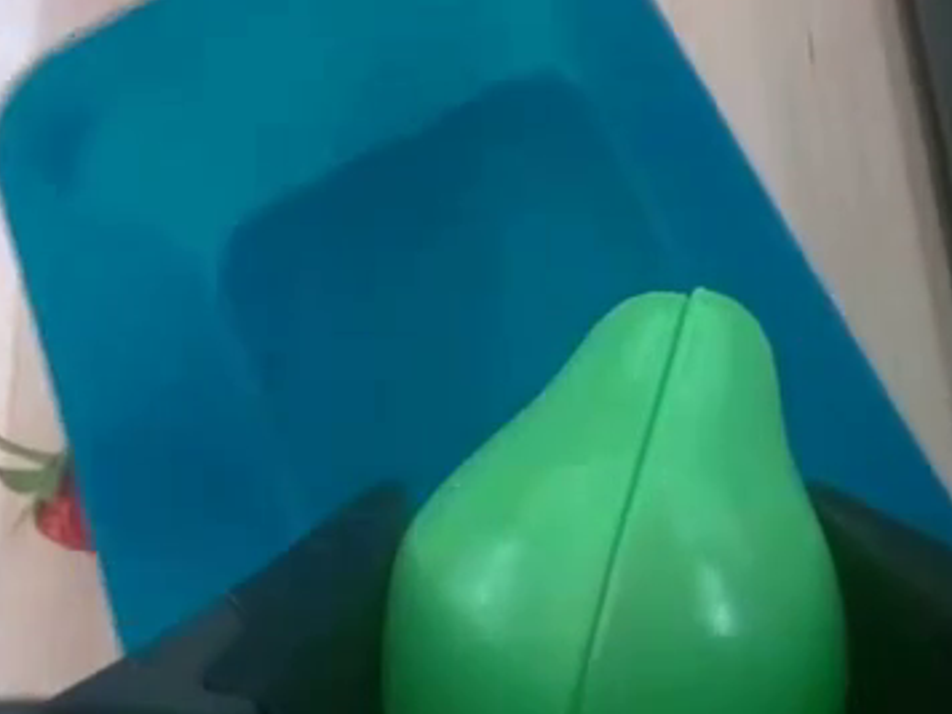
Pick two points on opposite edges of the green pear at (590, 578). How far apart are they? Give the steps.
Real span ≈ 4.3 cm
Edge pixels: (394, 578), (835, 578)
Apparent span = 835 - 394 = 441 px
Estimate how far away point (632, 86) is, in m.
0.199
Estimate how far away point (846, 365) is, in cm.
14.5
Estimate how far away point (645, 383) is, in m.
0.089
